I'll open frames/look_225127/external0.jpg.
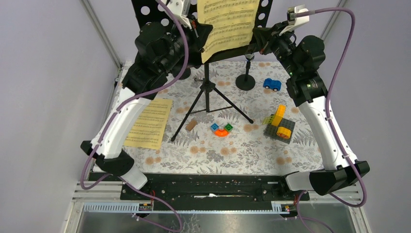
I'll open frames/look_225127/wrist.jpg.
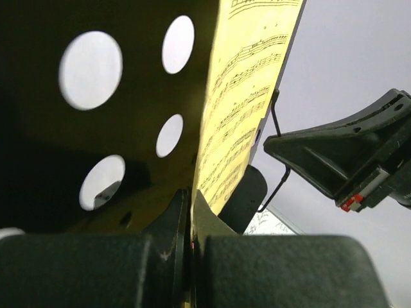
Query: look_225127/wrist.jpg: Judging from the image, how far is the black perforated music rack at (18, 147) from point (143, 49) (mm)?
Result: 50 millimeters
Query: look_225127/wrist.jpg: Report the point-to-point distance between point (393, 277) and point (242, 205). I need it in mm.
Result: 674 millimeters
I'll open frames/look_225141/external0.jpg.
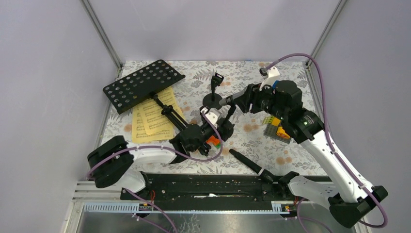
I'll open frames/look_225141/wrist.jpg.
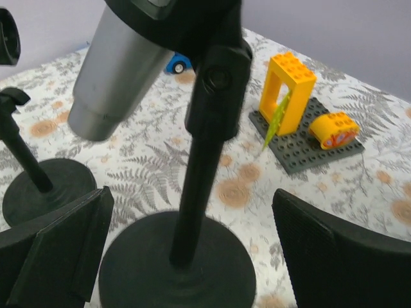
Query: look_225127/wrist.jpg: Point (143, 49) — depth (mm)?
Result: 92 millimeters
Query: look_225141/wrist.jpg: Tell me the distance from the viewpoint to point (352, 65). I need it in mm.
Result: 599 millimeters
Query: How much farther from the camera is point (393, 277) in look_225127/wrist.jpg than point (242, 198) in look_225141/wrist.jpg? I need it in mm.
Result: 376 millimeters
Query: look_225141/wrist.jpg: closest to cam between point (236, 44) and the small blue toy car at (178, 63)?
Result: Point (236, 44)
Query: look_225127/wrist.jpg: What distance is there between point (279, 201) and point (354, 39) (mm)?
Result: 529 millimeters
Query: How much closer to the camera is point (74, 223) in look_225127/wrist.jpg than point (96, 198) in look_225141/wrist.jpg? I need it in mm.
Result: 28 millimeters
